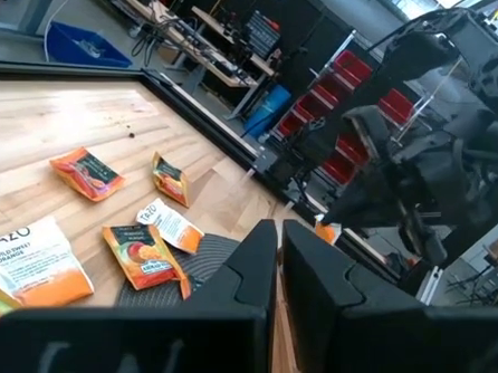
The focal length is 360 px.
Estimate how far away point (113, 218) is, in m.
0.380
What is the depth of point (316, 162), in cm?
74.2
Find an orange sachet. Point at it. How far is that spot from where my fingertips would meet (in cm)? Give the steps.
Where the fingertips would meet: at (280, 238), depth ≈ 11.0 cm
Orange sachet: at (86, 173), depth ≈ 40.4 cm
Forward = object depth − fingertip depth = 40.4 − 11.0 = 29.4 cm
Right of the fingertips ≈ -19.0 cm
Down from the fingertips ≈ -2.1 cm
Distance = √(forward² + right² + down²) = √(29.4² + (-19.0)² + (-2.1)²) = 35.1 cm
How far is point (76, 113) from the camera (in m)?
0.497
